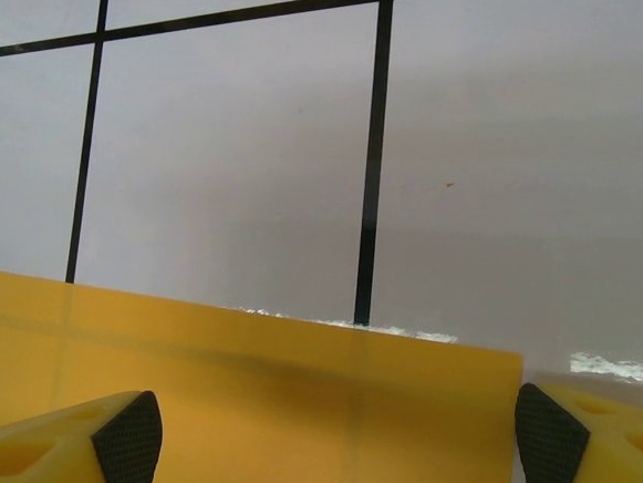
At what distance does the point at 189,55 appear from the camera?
13.5 cm

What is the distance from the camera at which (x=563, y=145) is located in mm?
96

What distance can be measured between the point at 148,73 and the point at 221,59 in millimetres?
27

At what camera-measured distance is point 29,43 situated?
0.535 feet

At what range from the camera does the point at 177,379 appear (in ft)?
0.410

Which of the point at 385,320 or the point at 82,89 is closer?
the point at 385,320

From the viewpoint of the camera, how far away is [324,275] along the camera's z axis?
112mm

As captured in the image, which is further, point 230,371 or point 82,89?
point 82,89

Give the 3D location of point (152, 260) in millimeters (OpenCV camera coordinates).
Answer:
(-51, 6, 132)

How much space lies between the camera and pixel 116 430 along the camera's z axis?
0.077m

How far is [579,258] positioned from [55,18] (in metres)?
0.185

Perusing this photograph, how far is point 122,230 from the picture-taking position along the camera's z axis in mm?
138

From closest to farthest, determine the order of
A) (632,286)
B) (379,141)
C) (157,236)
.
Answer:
(632,286) → (379,141) → (157,236)

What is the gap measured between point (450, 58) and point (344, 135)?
0.032m

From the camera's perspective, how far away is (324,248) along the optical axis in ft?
0.371

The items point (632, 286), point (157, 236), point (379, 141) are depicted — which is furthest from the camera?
point (157, 236)

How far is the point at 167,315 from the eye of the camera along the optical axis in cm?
12.8

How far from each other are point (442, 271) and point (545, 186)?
29mm

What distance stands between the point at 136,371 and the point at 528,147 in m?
0.123

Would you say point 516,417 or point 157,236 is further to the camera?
point 157,236

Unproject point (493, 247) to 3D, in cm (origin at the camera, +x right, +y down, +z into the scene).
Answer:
(3.9, 0.1, 9.9)

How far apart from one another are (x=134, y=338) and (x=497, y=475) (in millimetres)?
105

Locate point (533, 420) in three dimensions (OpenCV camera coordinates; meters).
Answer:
(0.041, 0.034, 0.082)
